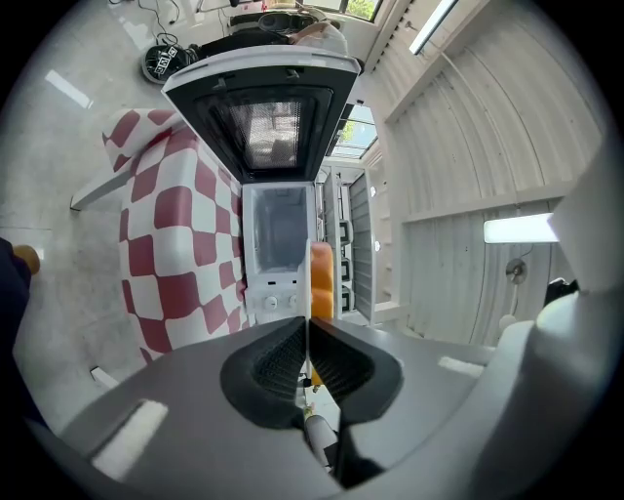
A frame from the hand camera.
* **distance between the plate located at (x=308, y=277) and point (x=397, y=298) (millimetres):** 2687
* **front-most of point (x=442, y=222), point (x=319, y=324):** point (x=319, y=324)
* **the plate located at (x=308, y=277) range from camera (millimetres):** 115
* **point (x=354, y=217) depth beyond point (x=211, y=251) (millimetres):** 1795
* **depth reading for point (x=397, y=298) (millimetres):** 2206
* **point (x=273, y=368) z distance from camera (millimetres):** 65
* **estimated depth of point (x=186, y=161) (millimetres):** 179
